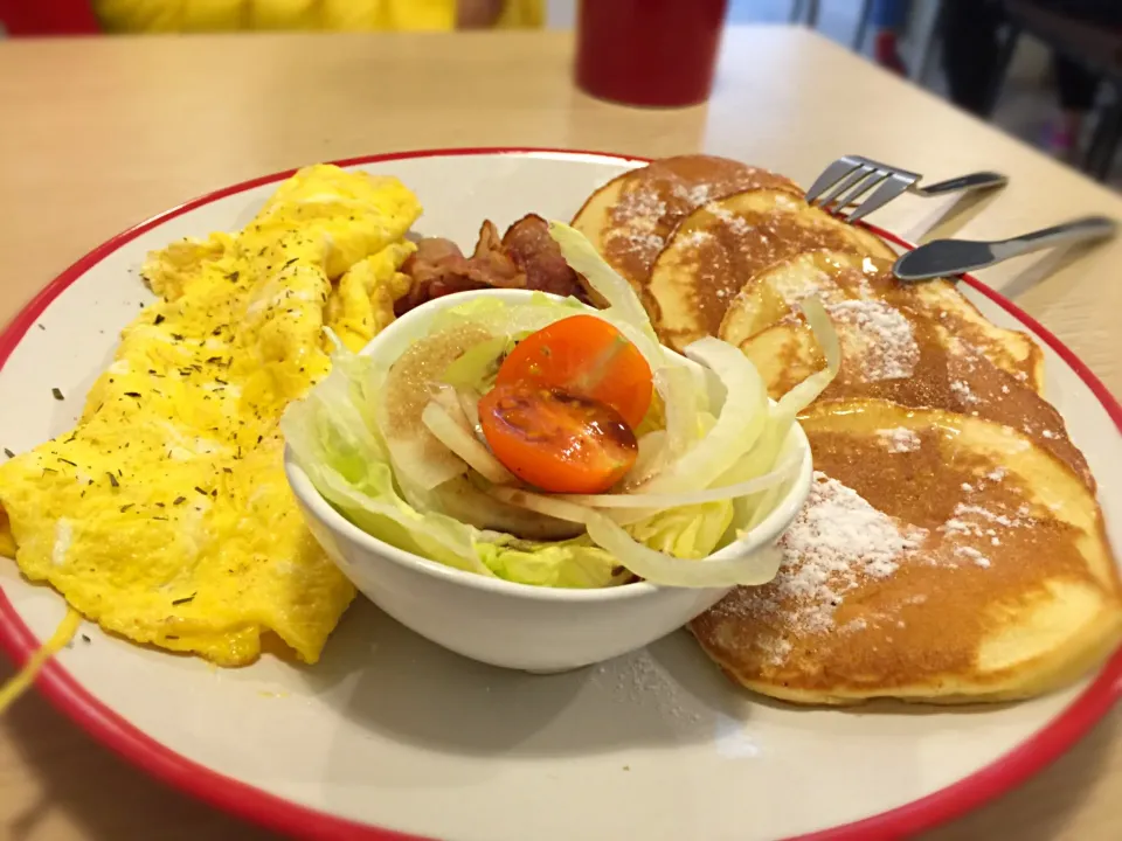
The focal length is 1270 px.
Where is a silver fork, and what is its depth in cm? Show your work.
Location: (886, 186)
Endpoints: (807, 190), (1008, 179)
Size in the image = sqrt((1008 - 807)**2 + (190 - 179)**2) = 201 px
Physical size ~ 6.9 cm
Depth = focal length * physical size / size in the image = 1270 * 6.9 / 201 = 43.6 cm
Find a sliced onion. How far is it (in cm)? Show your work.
Location: (649, 557)
Endpoints: (490, 492), (766, 583)
Size in the image = sqrt((766 - 490)**2 + (583 - 492)**2) = 291 px
Physical size ~ 5.6 cm
Depth = focal length * physical size / size in the image = 1270 * 5.6 / 291 = 24.4 cm
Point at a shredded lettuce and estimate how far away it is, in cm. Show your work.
Location: (548, 532)
Endpoints: (286, 438), (801, 461)
Size in the image = sqrt((801 - 286)**2 + (461 - 438)**2) = 516 px
Physical size ~ 10.6 cm
Depth = focal length * physical size / size in the image = 1270 * 10.6 / 516 = 26.1 cm
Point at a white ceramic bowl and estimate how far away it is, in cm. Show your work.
Location: (510, 603)
Endpoints: (313, 533), (720, 598)
Size in the image = sqrt((720 - 313)**2 + (598 - 533)**2) = 412 px
Physical size ~ 8.0 cm
Depth = focal length * physical size / size in the image = 1270 * 8.0 / 412 = 24.7 cm
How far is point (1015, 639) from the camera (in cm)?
27.1
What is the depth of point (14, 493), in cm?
27.5
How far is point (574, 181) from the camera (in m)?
0.456
